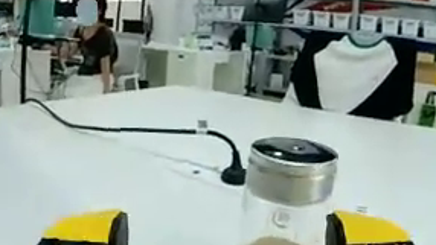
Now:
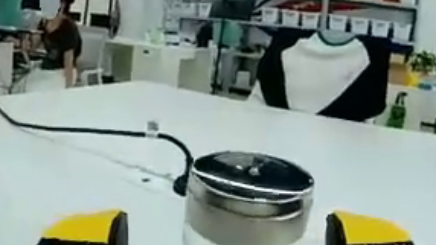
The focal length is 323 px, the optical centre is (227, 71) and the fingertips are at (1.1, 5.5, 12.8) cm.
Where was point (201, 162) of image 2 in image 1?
[255, 145]
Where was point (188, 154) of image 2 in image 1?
[234, 148]
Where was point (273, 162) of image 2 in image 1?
[310, 144]
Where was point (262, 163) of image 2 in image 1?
[302, 145]
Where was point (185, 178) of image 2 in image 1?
[232, 167]
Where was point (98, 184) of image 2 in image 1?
[154, 178]
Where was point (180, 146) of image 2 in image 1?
[227, 141]
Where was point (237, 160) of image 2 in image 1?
[282, 143]
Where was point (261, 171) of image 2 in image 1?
[300, 150]
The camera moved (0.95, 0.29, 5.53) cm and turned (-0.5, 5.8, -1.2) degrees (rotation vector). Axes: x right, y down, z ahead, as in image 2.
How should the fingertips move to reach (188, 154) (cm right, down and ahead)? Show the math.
Match in image 1: (234, 148)
Lens distortion: too large to triangulate
Depth ≈ 33.9 cm
Right of the camera ≈ -4.2 cm
Down from the camera ≈ 9.0 cm
From the fingertips = (right, down, depth) - fingertips = (-4.2, 9.0, 33.9) - (1.1, 5.5, 12.8) = (-5.3, 3.5, 21.1) cm
Between the fingers? no
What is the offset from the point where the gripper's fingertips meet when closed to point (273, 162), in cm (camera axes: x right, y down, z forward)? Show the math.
Match in image 1: (310, 144)
Lens distortion: small
Without the rotation = (310, 144) rotated by (0.5, -5.8, 1.2) degrees = (274, 141)
Disparity in y = 141 - 162 = -21 px
Pixels from centre = 141 - 71 = 70 px
Depth = (focal length * move down - pixels from centre * move ahead) / disparity = (323 * 0.29 - 70 * 5.53) / (-21) = (93.67 - 387.1) / (-21) = -293.43 / (-21) = 14.0 cm
Right of the camera ≈ 2.1 cm
Down from the camera ≈ 4.1 cm
From the fingertips = (right, down, depth) - fingertips = (2.1, 4.1, 14.0) - (1.1, 5.5, 12.8) = (1.0, -1.4, 1.2) cm
Between the fingers? maybe
